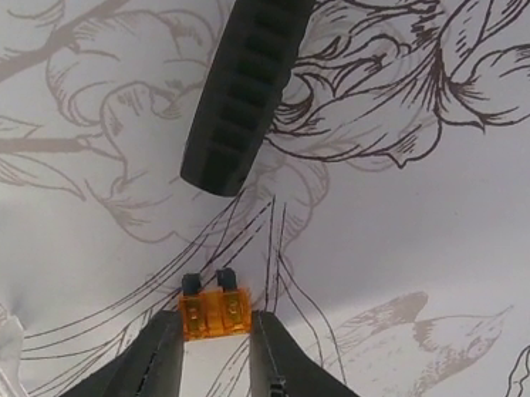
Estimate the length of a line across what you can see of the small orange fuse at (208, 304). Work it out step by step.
Physical size ~ 1.8 cm
Opposite edges: (179, 308), (250, 299)
Size in the image = sqrt((250 - 179)**2 + (308 - 299)**2) = 72 px
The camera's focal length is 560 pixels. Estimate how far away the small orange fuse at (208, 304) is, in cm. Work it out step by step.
Distance = focal length * physical size / size in the image = 560 * 1.8 / 72 = 14.0 cm
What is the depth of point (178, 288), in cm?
14.7
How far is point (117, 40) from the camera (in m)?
0.12
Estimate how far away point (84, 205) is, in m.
0.14
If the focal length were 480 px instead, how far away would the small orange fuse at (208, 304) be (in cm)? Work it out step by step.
Distance = focal length * physical size / size in the image = 480 * 1.8 / 72 = 12.0 cm
